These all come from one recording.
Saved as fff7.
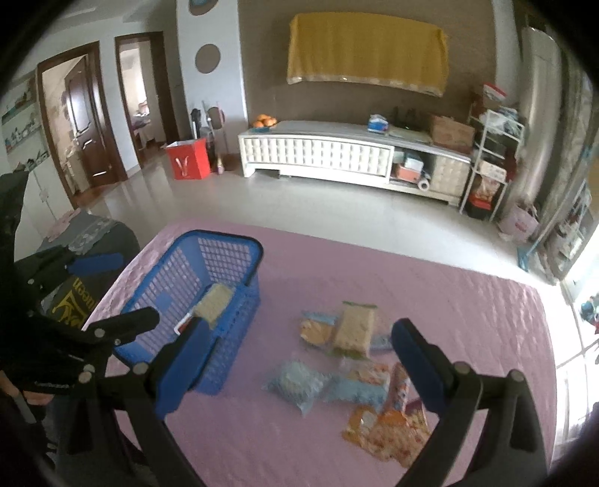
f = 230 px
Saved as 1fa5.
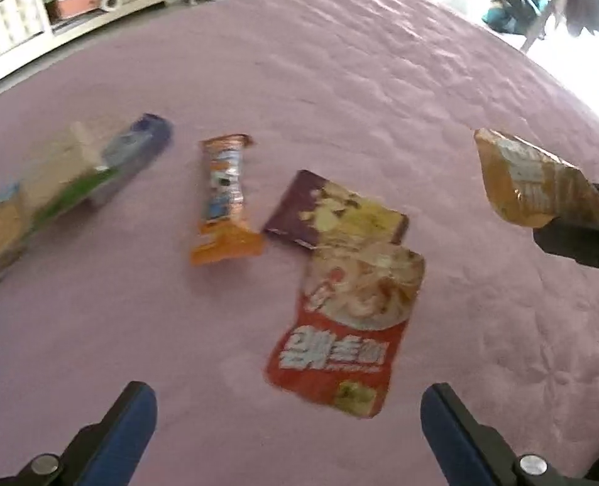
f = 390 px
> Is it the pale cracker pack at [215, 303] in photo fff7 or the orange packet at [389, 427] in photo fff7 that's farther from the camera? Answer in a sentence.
Measured from the camera, the farther of the pale cracker pack at [215, 303] in photo fff7 and the orange packet at [389, 427] in photo fff7 is the pale cracker pack.
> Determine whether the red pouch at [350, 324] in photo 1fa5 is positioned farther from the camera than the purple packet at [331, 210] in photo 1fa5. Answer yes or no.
no
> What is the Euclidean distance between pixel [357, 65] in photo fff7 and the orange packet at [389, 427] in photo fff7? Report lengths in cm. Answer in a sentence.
The distance separating pixel [357, 65] in photo fff7 and the orange packet at [389, 427] in photo fff7 is roughly 177.0 cm.
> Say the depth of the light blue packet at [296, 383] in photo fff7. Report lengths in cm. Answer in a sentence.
The range from the camera to the light blue packet at [296, 383] in photo fff7 is 27.7 cm.
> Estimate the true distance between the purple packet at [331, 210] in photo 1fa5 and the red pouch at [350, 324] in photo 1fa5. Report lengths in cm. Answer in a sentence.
The actual distance between the purple packet at [331, 210] in photo 1fa5 and the red pouch at [350, 324] in photo 1fa5 is close to 6.9 cm.
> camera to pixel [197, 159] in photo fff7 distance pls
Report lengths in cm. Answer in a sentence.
From where the picture was taken, pixel [197, 159] in photo fff7 is about 163.7 cm away.
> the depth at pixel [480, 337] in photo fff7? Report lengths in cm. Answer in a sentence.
Seen from the camera, pixel [480, 337] in photo fff7 lies at a depth of 31.6 cm.
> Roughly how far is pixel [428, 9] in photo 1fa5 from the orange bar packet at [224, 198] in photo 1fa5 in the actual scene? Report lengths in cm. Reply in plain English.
Straight-line distance, pixel [428, 9] in photo 1fa5 to the orange bar packet at [224, 198] in photo 1fa5: 44.6 cm.
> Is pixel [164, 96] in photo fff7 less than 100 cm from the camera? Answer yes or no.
no
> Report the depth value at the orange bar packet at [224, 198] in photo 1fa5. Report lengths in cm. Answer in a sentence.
Along the camera's viewing axis, the orange bar packet at [224, 198] in photo 1fa5 is 19.4 cm out.
